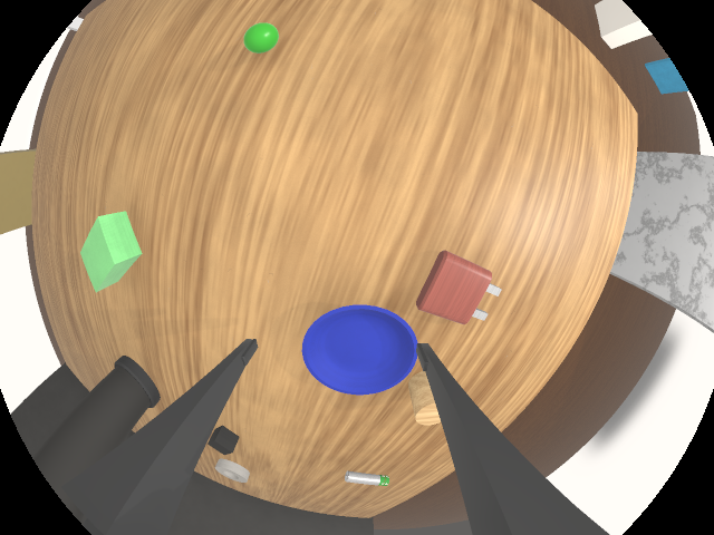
Teleop check: in the wrist view, should I jog up or down to line up with the battery at x=366, y=478, and how far?
29.4 cm down relative to the gripper axis.

The gripper needs to line up with the battery at x=366, y=478; what side-to-side move does that take?
2.4 cm right, approximately.

In this wrist-cam shot, should you move up or down to point straight at the block at x=109, y=250?
In the picture, up.

